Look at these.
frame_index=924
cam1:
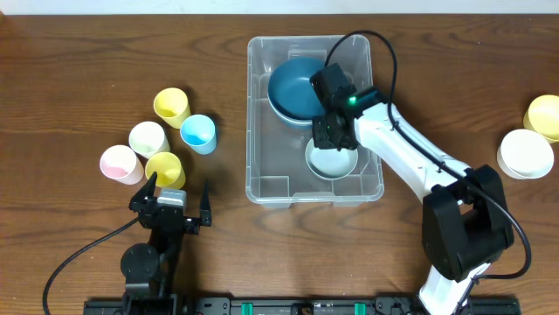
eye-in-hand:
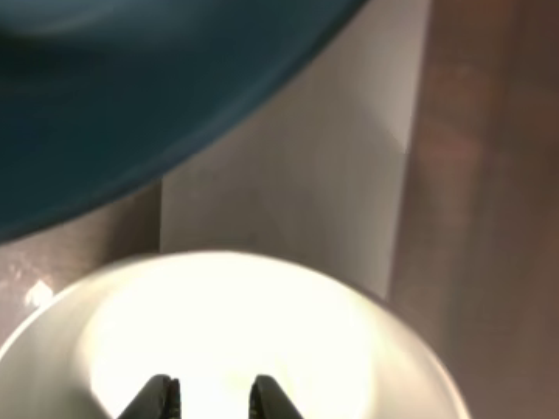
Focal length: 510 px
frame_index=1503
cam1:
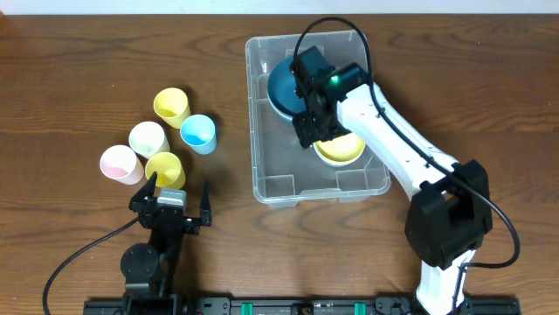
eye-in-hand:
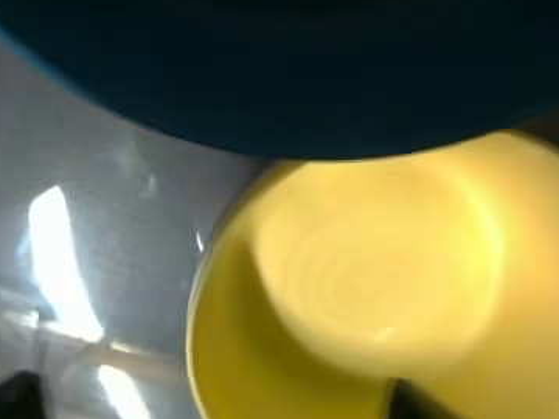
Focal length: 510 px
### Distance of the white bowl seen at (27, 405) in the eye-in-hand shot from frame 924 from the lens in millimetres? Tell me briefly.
That's 136 mm.

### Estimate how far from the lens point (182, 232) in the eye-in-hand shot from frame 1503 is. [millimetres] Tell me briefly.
Around 194 mm.

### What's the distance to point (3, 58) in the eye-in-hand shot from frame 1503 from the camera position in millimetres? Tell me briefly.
The camera is 170 mm from point (3, 58) in the eye-in-hand shot from frame 1503.

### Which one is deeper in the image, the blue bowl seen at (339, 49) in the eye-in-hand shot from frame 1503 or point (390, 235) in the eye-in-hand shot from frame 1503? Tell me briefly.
Point (390, 235) in the eye-in-hand shot from frame 1503 is the farther one.

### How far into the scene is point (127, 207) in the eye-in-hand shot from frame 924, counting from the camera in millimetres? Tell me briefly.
The camera is 150 mm from point (127, 207) in the eye-in-hand shot from frame 924.

